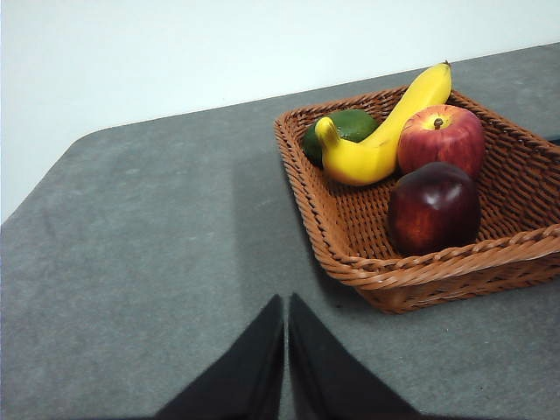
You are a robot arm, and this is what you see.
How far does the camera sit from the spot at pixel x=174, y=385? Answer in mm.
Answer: 246 mm.
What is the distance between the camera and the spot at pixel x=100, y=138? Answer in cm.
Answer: 66.8 cm.
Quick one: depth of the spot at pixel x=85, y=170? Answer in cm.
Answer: 56.0 cm.
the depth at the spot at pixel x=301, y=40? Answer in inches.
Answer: 26.1 in.
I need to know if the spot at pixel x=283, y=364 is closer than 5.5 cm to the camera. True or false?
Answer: False.
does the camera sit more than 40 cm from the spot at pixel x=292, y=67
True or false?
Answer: True.
